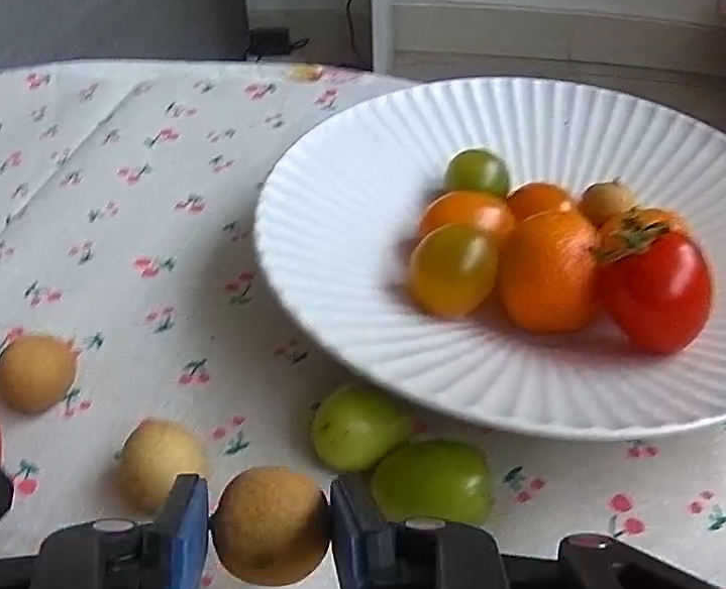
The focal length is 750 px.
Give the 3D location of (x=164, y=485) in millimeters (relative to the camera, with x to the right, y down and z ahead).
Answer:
(-54, 53, 198)

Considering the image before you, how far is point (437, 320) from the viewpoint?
0.25 m

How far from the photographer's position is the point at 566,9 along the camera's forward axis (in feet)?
4.12

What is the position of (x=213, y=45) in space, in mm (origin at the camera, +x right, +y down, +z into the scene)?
(-208, -360, 1027)

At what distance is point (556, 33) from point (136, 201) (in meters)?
1.13

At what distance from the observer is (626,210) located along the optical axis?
27.4cm

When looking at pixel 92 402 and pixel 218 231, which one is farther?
pixel 218 231

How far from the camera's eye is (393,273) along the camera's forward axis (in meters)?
0.27

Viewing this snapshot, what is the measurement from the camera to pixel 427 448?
20.4cm

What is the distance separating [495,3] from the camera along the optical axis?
126.6 cm

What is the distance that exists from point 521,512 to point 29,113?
0.36 meters

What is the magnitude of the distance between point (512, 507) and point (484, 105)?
0.19 m

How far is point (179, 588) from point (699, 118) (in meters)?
1.25

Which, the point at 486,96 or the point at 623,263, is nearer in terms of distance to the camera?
the point at 623,263

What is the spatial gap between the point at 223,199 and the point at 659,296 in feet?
0.65

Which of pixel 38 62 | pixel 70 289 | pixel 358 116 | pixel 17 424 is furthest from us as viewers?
pixel 38 62

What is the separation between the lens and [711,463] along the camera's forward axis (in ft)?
0.71

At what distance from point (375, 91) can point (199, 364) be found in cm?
21.9

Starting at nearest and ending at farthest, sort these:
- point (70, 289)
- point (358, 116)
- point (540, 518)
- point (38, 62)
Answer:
point (540, 518) < point (70, 289) < point (358, 116) < point (38, 62)

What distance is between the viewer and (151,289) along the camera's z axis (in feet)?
0.94

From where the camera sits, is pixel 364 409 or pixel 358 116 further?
pixel 358 116

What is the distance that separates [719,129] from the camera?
3.677 feet

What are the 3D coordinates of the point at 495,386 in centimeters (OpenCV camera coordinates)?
(3.8, 2.6, 20.9)
